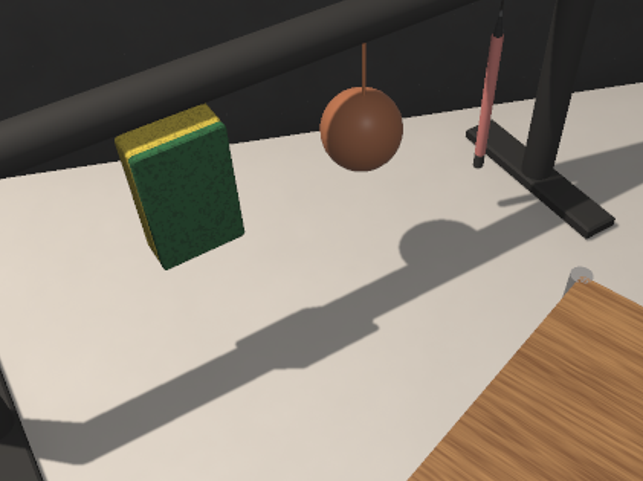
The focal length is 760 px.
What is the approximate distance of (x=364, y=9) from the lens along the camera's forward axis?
45.2cm

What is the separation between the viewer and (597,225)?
62.1 cm

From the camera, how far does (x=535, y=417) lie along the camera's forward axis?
31.9cm

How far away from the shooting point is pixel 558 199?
2.109ft

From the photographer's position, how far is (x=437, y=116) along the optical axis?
0.75 m
